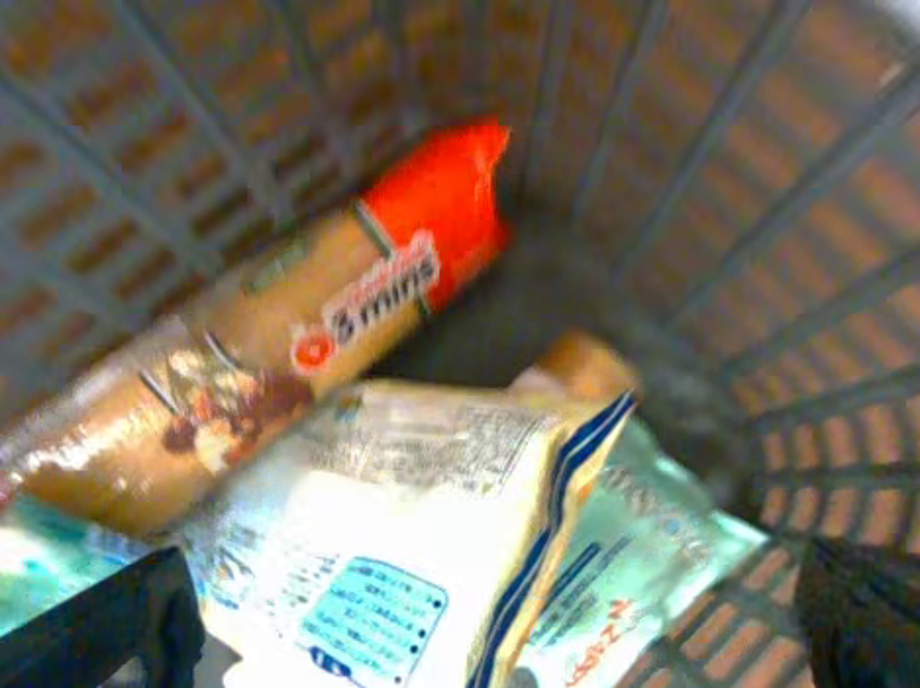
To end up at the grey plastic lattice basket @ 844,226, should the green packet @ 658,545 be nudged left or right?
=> right
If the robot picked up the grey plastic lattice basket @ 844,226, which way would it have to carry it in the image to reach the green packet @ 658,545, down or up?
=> down
